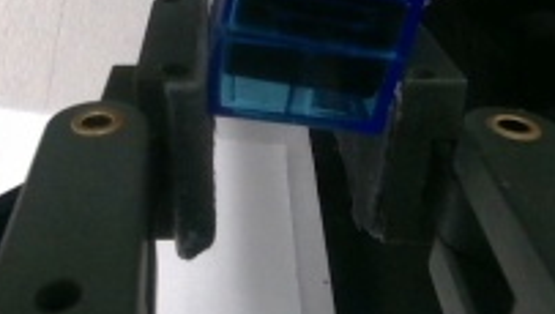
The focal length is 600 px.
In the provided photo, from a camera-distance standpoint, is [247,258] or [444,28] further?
[444,28]

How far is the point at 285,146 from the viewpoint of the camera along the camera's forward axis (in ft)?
0.817

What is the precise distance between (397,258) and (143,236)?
0.195 metres

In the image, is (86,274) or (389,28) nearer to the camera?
(86,274)

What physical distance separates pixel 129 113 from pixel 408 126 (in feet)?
0.133

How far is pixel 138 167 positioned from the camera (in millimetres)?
70

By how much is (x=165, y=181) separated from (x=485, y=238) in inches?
1.78

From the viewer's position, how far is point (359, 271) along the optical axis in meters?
0.239

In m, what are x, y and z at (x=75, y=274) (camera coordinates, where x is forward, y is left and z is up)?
(0.054, 0.019, -0.011)

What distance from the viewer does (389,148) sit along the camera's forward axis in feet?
0.300

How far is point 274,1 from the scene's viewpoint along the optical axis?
8.5 centimetres

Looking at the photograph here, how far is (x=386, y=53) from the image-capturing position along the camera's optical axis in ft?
0.288

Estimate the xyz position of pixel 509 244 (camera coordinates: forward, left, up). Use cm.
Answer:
(6.7, -2.5, -0.9)

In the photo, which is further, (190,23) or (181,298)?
(181,298)

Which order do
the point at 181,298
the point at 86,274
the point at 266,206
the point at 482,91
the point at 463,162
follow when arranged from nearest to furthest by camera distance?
the point at 86,274 → the point at 463,162 → the point at 181,298 → the point at 266,206 → the point at 482,91

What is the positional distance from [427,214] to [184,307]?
0.125 meters

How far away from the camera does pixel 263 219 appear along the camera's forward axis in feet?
0.749

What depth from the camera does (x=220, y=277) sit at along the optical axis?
0.211m

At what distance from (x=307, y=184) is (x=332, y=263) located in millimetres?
32

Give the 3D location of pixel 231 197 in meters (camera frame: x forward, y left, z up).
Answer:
(0.228, 0.018, -0.015)

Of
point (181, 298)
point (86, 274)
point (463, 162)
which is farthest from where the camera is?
point (181, 298)

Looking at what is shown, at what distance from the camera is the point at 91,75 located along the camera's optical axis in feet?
0.766
